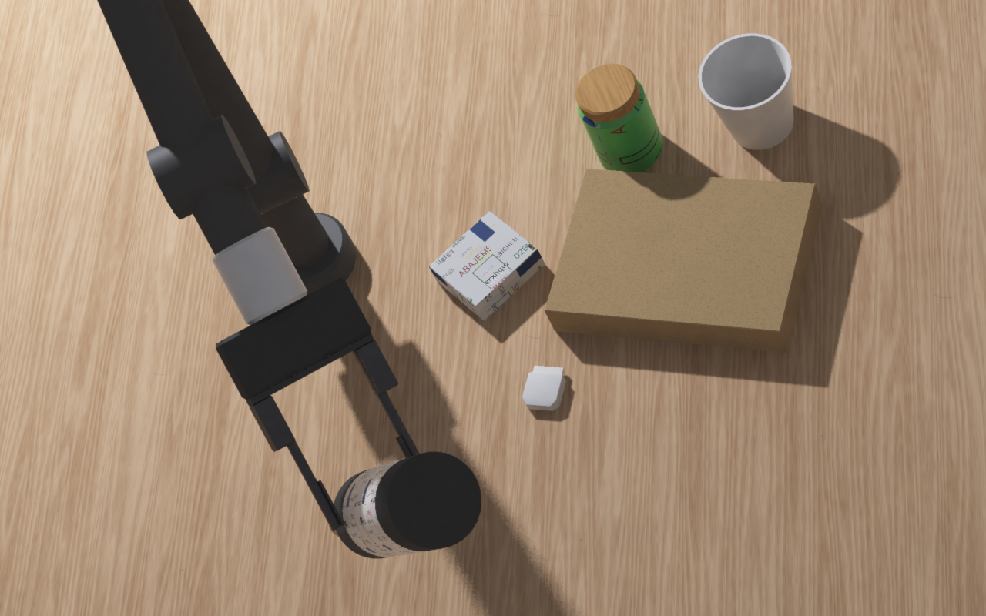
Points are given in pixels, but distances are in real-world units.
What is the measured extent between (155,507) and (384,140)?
44.7 centimetres

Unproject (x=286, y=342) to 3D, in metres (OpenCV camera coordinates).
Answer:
(-0.171, 0.028, 2.068)

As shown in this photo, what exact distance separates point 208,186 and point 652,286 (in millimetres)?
466

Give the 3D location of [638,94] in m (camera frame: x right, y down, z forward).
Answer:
(0.138, -0.202, 2.359)

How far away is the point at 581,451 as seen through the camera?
228.5 centimetres

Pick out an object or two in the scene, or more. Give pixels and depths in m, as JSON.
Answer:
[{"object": "jar", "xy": [618, 118], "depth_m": 2.354}, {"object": "plug", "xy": [544, 388], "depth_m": 2.317}]

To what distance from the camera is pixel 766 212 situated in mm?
2317

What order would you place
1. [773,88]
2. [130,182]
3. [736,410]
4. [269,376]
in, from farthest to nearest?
[130,182] → [773,88] → [736,410] → [269,376]

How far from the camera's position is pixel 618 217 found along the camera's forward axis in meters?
2.362

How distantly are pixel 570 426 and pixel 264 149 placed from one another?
382 millimetres

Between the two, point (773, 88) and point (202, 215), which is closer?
point (202, 215)

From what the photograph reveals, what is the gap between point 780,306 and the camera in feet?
7.415

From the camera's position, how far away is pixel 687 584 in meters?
2.185

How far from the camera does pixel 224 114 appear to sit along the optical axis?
2.263 meters

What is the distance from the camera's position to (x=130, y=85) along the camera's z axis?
8.794ft

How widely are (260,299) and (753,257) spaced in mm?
494

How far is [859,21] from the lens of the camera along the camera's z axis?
2.451 m

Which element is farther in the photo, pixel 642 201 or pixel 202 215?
pixel 642 201
